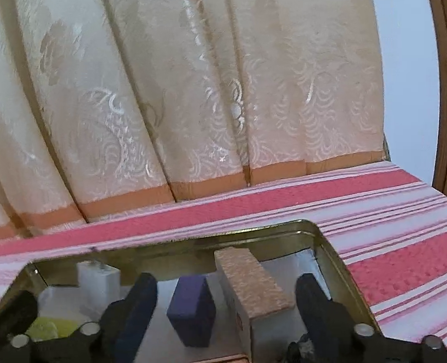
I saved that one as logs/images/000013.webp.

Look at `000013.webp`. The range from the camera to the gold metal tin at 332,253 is 16.4 cm.
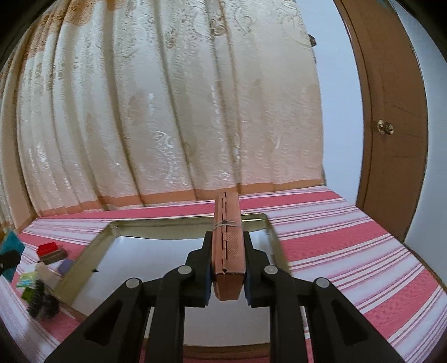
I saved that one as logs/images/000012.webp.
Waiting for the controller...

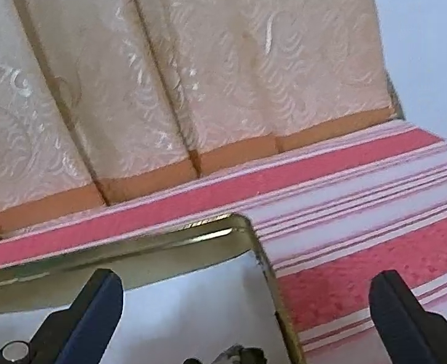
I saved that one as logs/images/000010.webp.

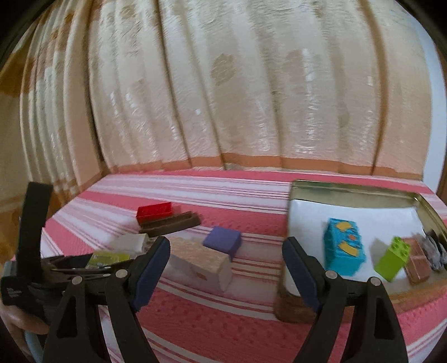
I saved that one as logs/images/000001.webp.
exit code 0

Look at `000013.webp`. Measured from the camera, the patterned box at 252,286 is 13.7 cm away.
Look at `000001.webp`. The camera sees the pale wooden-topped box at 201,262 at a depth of 15.1 cm.
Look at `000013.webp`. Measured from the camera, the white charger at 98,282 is 18.0 cm away.
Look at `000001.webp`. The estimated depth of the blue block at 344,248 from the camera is 13.8 cm.
